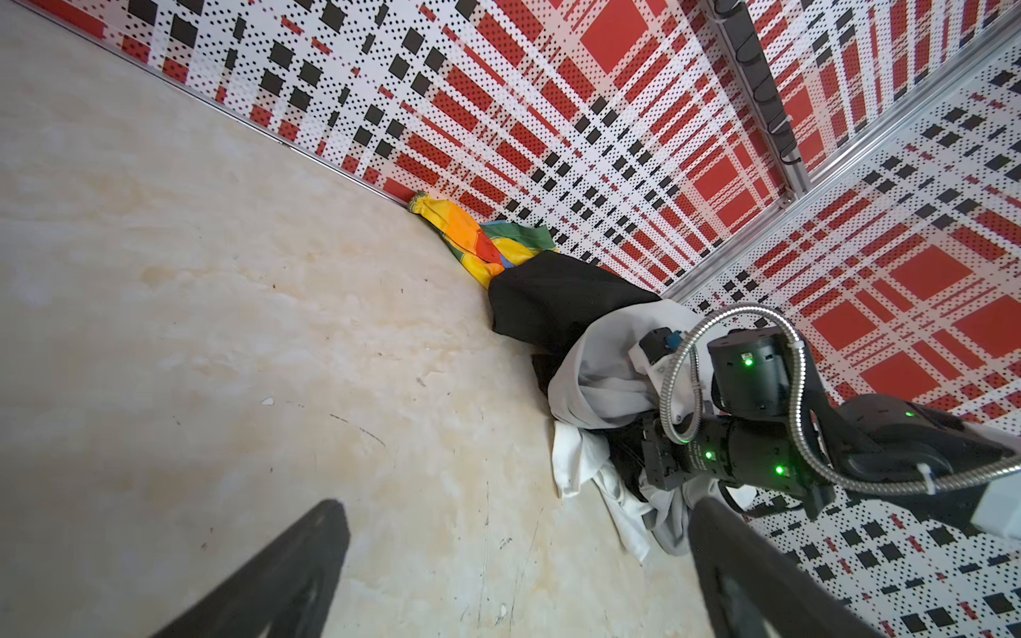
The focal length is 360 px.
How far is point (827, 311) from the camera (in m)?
0.703
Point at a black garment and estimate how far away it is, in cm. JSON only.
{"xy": [554, 293], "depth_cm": 47.6}
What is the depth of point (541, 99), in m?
0.523
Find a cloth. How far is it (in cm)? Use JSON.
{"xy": [494, 246], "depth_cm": 59.3}
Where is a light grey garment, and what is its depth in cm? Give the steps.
Pixel: (601, 393)
Opposite edges: (586, 428), (650, 302)
Apparent size = √((650 − 586)² + (428 − 302)²) = 141 px
Actual size ≈ 16.2 cm
Depth = focal length × actual size / apparent size = 360 × 16.2 / 141 = 41.4 cm
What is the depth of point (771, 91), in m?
0.551
